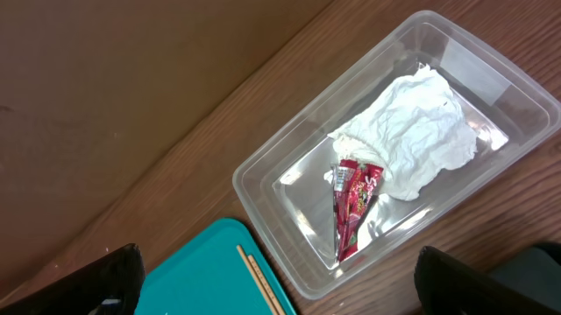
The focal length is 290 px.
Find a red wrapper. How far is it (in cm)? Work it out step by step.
Position in the image: (357, 178)
Endpoints: (340, 261), (359, 166)
Span in the image = √((359 - 340)² + (261 - 166)²) = 97 px
True span ≈ 12.7 cm
Depth = focal length × true span / span in the image = 290 × 12.7 / 97 = 38.0 cm
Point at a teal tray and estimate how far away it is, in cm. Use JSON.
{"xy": [202, 283], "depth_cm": 48.2}
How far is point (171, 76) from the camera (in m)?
0.437
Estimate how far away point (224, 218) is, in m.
0.477
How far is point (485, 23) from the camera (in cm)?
38.9
